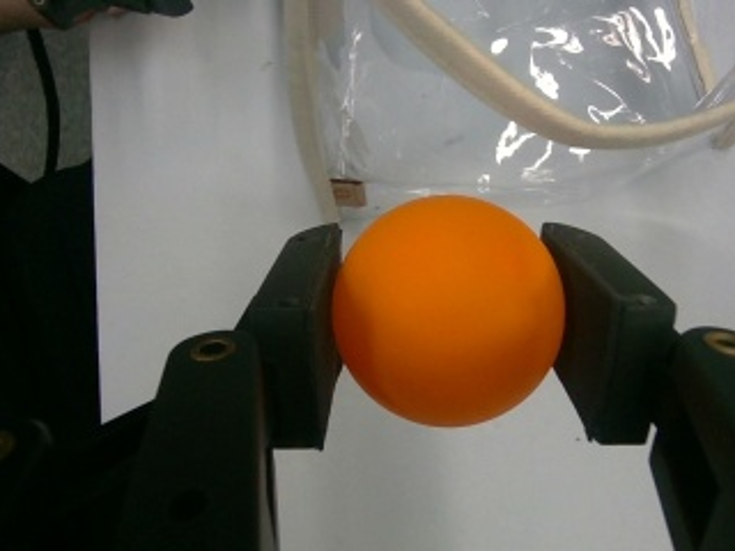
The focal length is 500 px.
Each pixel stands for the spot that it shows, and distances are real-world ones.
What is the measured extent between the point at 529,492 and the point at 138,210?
0.304 meters

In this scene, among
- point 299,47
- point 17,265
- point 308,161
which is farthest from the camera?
point 17,265

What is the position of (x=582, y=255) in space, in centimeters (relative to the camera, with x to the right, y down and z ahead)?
(3.9, -0.4, 8.8)

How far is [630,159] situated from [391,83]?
0.513 feet

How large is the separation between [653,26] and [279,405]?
1.092 ft

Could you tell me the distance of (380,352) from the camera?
0.288 feet

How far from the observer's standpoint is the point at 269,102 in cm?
33.9

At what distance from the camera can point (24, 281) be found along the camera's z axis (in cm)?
44.4

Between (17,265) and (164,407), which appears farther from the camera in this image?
(17,265)

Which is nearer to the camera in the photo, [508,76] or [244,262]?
[508,76]

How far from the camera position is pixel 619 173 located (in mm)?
288

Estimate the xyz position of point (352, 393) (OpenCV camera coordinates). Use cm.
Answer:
(-0.8, 7.1, 30.3)

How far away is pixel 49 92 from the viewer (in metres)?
0.507

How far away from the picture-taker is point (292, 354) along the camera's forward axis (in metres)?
0.078

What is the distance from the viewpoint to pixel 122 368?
0.332 metres

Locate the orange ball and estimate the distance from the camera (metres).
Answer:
(449,311), 0.084 metres

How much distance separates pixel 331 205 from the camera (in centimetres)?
28.4

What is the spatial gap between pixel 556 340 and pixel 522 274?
14 millimetres
